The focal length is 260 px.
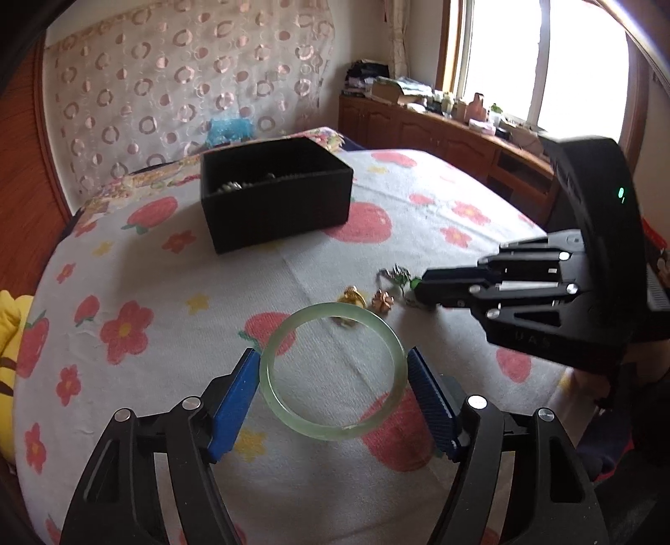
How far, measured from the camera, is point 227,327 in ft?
0.519

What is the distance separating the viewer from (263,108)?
1.649m

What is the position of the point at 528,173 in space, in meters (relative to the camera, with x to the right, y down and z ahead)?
(0.958, -0.551, 0.918)

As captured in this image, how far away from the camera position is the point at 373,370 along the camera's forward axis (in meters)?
0.145

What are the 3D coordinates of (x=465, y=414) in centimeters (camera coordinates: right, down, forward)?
(4.2, 4.1, 6.7)

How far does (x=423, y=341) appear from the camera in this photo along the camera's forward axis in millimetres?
160

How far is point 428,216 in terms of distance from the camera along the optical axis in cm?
26.9

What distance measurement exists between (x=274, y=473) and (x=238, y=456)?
0.021 metres

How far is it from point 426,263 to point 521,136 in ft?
5.177

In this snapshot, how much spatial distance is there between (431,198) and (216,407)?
0.323m

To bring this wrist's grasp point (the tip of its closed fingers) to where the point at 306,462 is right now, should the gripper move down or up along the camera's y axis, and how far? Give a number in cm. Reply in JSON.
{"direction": "down", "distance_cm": 5.4}

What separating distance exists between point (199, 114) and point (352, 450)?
7.124ft

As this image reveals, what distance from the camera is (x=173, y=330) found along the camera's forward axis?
0.496ft

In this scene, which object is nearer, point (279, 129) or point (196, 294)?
point (196, 294)

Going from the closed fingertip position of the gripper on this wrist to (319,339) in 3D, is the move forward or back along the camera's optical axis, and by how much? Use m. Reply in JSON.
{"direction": "forward", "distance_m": 0.027}

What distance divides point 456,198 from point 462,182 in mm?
81

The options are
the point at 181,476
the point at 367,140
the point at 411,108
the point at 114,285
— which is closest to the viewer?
the point at 181,476

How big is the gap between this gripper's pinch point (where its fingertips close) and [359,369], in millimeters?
25

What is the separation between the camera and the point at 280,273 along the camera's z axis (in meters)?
0.194

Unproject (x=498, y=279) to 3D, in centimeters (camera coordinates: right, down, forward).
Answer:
(11.0, -0.4, 14.9)

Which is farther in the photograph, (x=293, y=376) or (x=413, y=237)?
(x=413, y=237)

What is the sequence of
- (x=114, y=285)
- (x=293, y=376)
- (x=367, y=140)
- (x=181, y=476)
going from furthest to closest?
(x=367, y=140), (x=114, y=285), (x=293, y=376), (x=181, y=476)

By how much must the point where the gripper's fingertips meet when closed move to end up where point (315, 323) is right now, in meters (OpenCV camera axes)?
(-0.012, -0.010, 0.035)

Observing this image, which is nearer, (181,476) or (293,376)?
(181,476)

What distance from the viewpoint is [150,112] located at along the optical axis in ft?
3.897

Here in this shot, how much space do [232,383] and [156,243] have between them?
208 mm

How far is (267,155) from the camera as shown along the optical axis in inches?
10.69
